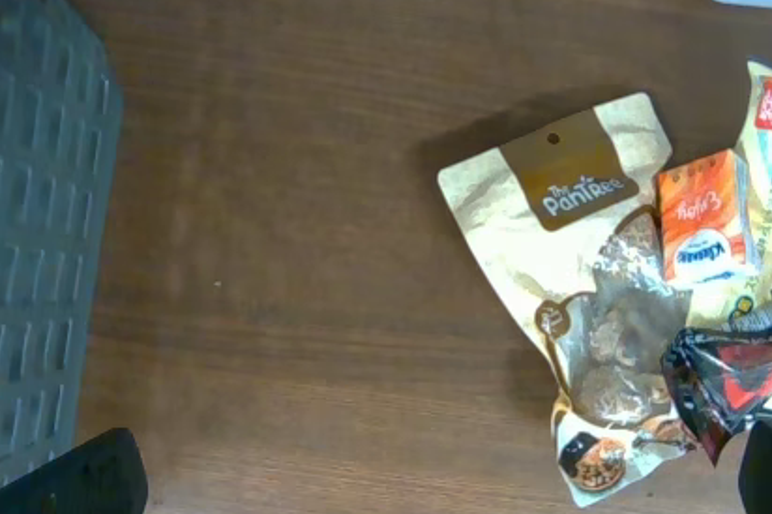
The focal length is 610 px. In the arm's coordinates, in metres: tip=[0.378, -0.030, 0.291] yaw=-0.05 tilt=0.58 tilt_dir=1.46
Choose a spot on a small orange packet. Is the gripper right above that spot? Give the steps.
Small orange packet: at (711, 254)
Going straight down, the gripper lands at: (426, 354)
Gap right in the picture ~ 0.163 m
Gap up in the picture ~ 0.062 m
Picture right, in the arm's axes = (cos(yaw), sin(yaw)) = (cos(-0.05), sin(-0.05)) = (0.999, -0.050)
Picture up, in the arm's axes = (-sin(yaw), cos(yaw)) = (0.050, 0.999)
Move = gap right * picture right + gap up * picture up = 0.163 * (0.999, -0.050) + 0.062 * (0.050, 0.999) = (0.166, 0.054) m
New position = tip + move = (0.378, -0.030) + (0.166, 0.054) = (0.544, 0.024) m
Distance to move = sqrt(0.166**2 + 0.054**2) = 0.175 m
Lined up (within 0.02 m)? 0.175 >= 0.02, so no
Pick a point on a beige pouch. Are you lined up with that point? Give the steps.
Beige pouch: at (551, 196)
Going straight down, the gripper lands at: (426, 354)
Gap right in the picture ~ 0.074 m
Gap up in the picture ~ 0.098 m
Picture right, in the arm's axes = (cos(yaw), sin(yaw)) = (cos(-0.05), sin(-0.05)) = (0.999, -0.050)
Picture up, in the arm's axes = (-sin(yaw), cos(yaw)) = (0.050, 0.999)
Move = gap right * picture right + gap up * picture up = 0.074 * (0.999, -0.050) + 0.098 * (0.050, 0.999) = (0.079, 0.094) m
New position = tip + move = (0.378, -0.030) + (0.079, 0.094) = (0.457, 0.064) m
Distance to move = sqrt(0.079**2 + 0.094**2) = 0.123 m
Lined up (within 0.02 m)? 0.123 >= 0.02, so no
